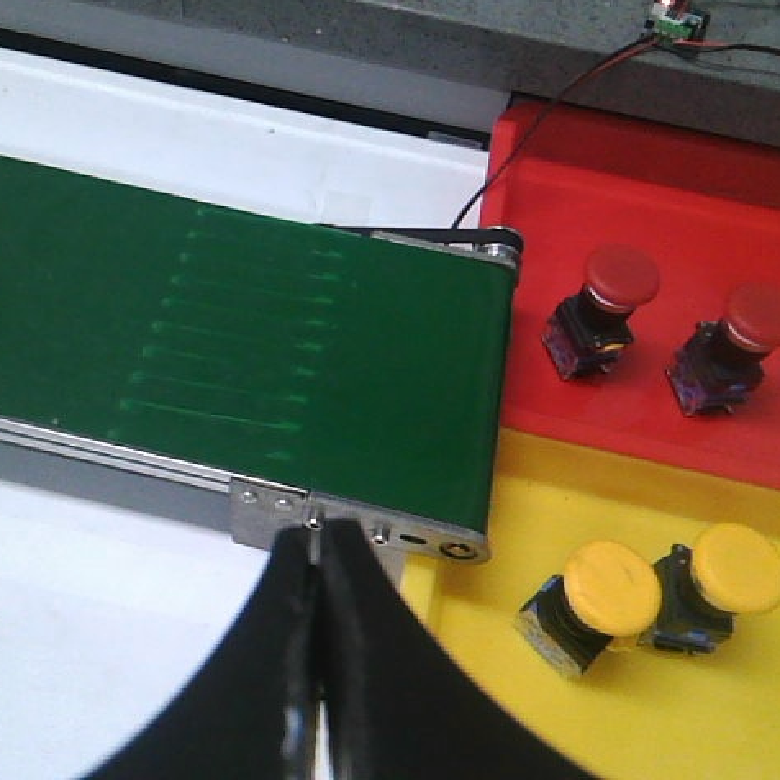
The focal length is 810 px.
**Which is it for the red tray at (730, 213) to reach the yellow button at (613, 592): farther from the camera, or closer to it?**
closer

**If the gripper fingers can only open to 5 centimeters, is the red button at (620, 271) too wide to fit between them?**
no

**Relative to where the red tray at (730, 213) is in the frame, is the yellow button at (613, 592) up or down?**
down

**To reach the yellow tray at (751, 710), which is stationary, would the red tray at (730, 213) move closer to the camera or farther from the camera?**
closer

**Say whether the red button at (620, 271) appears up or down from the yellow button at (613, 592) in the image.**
up

